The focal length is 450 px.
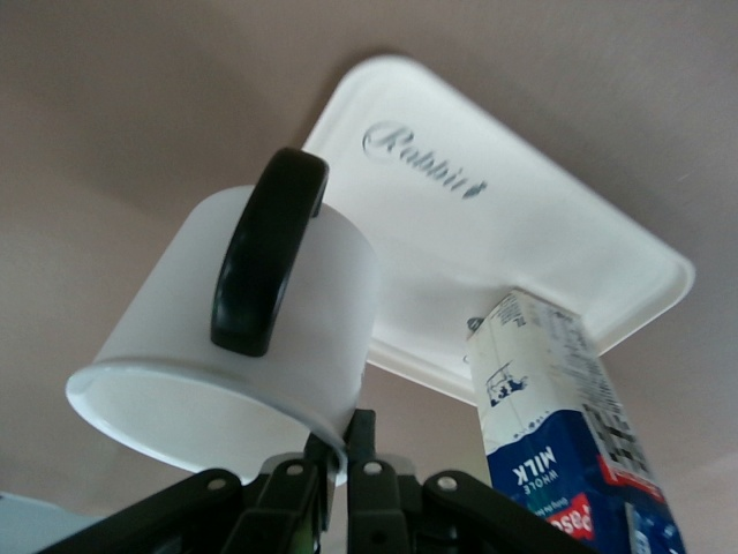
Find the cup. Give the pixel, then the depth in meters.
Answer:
[290,347], 0.128 meters

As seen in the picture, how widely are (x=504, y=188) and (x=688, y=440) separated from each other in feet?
1.356

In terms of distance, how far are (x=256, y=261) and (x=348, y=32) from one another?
18.6 centimetres

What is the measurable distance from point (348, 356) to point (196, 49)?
0.203 meters

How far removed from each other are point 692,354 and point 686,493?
0.294 metres

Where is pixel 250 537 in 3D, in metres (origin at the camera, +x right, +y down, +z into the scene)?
(-0.024, 0.050, 0.086)

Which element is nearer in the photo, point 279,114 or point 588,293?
point 279,114

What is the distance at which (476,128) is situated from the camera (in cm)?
27.0

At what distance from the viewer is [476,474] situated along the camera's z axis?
543 millimetres

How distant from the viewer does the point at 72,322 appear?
379 mm

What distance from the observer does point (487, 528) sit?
0.310 feet

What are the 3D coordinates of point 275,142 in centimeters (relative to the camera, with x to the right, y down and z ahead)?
(-6.1, -8.7, 27.9)

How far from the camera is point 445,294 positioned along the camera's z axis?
1.178 ft

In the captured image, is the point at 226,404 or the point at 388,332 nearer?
the point at 226,404

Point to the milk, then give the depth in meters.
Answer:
[565, 428], 0.259 meters

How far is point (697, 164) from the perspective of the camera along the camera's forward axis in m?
0.289

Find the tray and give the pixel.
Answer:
[507,231]

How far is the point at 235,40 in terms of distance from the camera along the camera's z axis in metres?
0.243

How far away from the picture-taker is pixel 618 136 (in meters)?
0.277

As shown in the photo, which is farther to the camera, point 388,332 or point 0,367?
point 0,367
